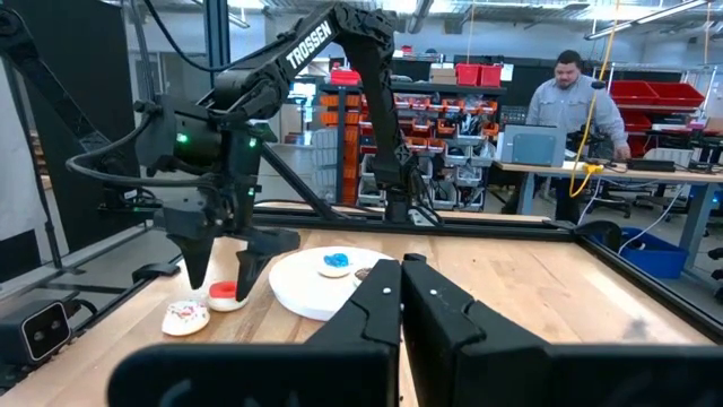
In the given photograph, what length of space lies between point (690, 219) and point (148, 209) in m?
3.00

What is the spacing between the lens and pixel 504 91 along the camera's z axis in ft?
6.84

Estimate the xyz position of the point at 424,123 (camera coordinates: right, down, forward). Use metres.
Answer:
(0.366, -0.482, 2.178)

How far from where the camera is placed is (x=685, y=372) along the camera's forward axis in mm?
35

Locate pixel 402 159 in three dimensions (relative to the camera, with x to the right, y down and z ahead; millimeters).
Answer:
(77, -87, 710)

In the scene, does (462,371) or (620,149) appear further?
(620,149)

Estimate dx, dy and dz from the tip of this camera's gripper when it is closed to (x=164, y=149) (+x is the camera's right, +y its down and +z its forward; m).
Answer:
(-0.208, -0.073, 0.253)

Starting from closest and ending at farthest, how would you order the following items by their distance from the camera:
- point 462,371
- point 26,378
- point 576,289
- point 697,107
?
point 462,371, point 26,378, point 576,289, point 697,107

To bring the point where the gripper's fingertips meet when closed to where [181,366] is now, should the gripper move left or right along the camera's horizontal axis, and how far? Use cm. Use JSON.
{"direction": "left", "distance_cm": 2.8}

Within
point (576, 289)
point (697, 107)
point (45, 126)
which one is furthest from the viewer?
point (697, 107)

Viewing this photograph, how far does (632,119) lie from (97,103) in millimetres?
4460

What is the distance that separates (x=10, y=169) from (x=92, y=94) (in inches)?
25.66

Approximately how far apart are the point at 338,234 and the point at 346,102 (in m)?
1.78

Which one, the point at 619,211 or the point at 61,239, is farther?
the point at 619,211

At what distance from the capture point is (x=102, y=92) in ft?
7.65

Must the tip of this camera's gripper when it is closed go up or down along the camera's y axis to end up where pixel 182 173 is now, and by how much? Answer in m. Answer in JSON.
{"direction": "up", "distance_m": 0.053}

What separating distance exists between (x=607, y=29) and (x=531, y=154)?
129.96 inches

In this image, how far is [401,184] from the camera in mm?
723

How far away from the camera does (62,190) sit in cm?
213.6

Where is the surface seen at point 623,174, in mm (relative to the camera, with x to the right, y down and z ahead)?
(1413, -163, 1967)

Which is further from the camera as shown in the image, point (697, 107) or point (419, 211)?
point (697, 107)

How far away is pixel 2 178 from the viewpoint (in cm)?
181.0

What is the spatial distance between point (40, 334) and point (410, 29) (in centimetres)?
477.8

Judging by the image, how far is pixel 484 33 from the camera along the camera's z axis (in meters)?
4.36

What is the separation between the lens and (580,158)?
2219 mm

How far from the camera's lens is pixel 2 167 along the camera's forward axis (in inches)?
71.30

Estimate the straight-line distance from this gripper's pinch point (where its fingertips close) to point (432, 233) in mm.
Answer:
630
